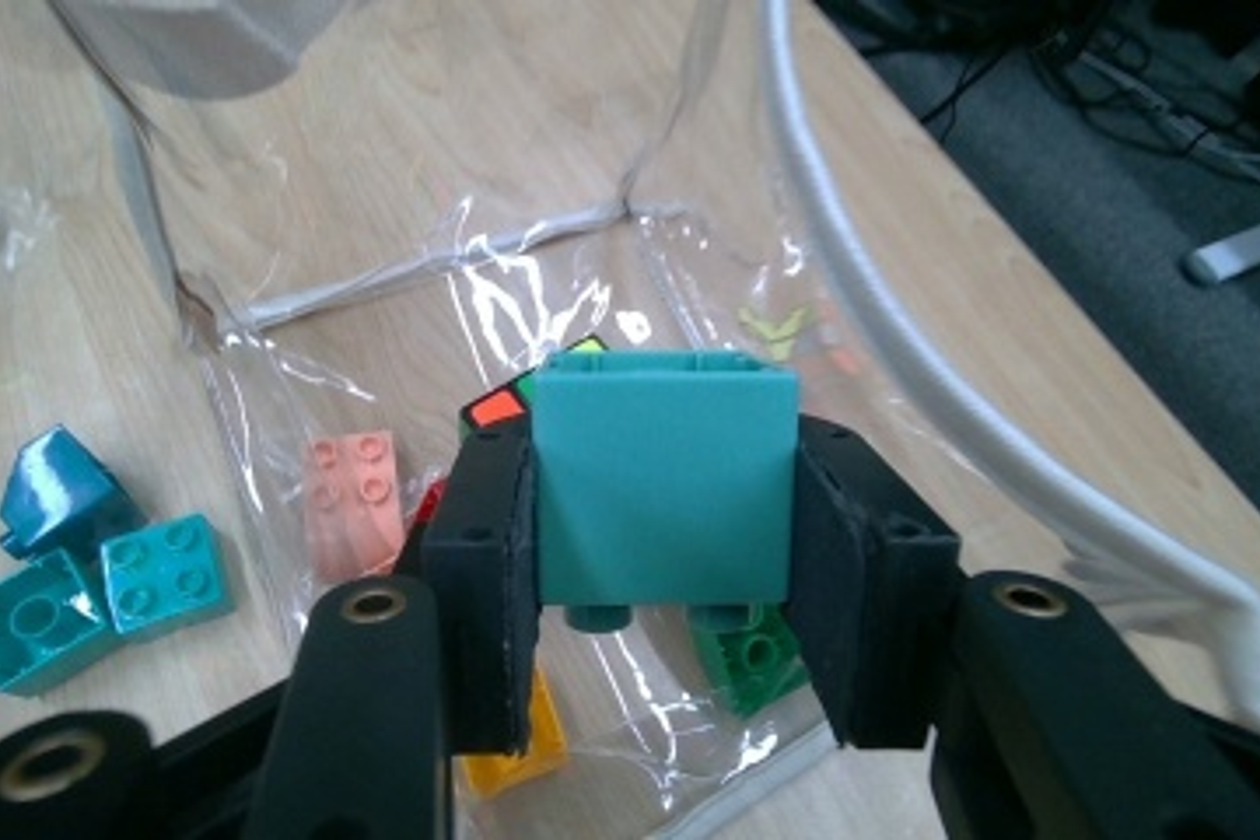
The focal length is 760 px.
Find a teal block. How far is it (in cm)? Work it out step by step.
Position in the image: (663, 474)
Edges: (540, 487), (792, 469)
Size in the image = sqrt((792 - 540)^2 + (487 - 469)^2) = 253 px
Actual size ≈ 2.9 cm
Distance from the camera = focal length * actual size / size in the image = 760 * 2.9 / 253 = 8.7 cm
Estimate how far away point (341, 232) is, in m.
0.33
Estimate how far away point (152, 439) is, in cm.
27.9
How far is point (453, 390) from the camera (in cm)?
30.7
